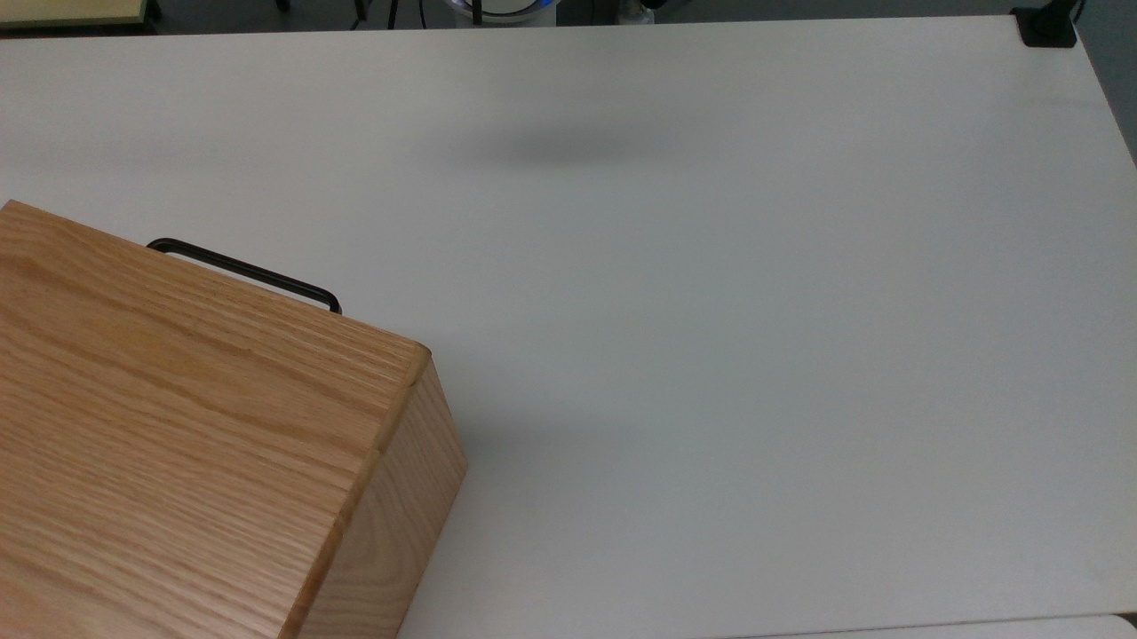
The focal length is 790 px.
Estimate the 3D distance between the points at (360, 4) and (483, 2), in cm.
9.8
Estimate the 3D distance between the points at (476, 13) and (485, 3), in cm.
1.1
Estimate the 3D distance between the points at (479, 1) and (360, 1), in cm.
9.4
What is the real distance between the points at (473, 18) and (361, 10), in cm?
8.9
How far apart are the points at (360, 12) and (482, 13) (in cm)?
9.8
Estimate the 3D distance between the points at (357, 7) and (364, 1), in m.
0.01
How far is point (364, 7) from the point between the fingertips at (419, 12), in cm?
4.4
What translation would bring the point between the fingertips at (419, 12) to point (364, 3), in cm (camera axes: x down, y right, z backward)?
-0.3, -4.3, 1.0
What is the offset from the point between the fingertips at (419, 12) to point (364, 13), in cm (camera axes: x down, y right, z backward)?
0.4, -4.3, 1.0
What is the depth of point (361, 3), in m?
0.63
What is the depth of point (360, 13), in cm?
63.8
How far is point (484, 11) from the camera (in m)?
0.65
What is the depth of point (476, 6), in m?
0.64
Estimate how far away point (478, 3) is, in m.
0.63
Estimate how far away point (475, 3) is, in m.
0.63
